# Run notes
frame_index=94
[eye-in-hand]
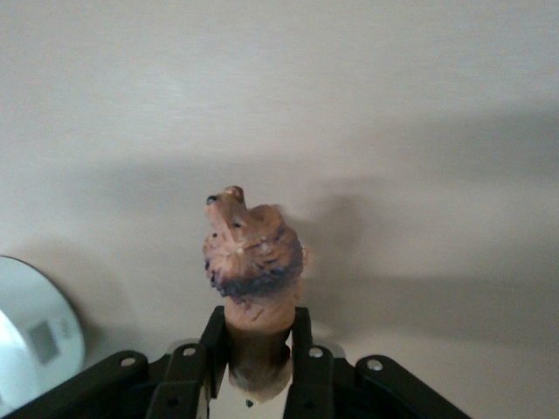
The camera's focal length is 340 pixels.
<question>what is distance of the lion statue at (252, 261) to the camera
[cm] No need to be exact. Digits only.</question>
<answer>10</answer>
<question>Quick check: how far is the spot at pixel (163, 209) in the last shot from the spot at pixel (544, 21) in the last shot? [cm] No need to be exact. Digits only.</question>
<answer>20</answer>
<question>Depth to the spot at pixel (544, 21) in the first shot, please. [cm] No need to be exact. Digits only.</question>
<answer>13</answer>
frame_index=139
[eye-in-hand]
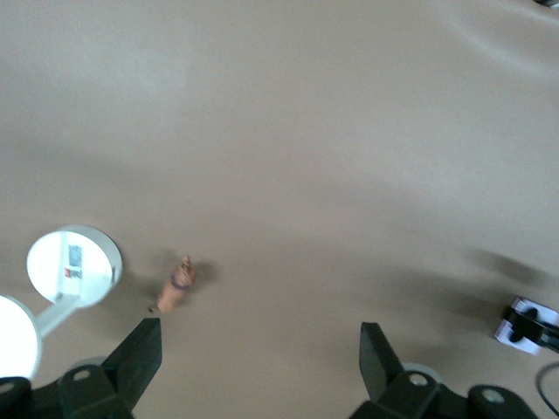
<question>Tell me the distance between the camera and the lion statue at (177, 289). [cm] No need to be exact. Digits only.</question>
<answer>47</answer>
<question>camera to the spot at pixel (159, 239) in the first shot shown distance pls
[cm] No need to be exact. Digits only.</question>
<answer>21</answer>
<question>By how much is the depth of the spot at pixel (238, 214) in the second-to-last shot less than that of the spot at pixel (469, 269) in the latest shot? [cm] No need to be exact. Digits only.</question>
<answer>45</answer>
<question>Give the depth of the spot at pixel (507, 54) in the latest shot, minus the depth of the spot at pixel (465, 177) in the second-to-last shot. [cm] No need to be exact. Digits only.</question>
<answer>32</answer>
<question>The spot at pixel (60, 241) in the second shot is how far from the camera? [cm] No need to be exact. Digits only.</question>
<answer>48</answer>
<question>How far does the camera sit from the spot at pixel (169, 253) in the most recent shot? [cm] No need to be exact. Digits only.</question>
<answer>52</answer>
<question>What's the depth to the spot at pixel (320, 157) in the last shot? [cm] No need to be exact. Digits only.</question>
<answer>50</answer>
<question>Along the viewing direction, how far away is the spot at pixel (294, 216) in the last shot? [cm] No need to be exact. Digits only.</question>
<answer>52</answer>
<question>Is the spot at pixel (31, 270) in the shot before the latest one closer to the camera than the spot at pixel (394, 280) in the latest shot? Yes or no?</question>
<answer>Yes</answer>
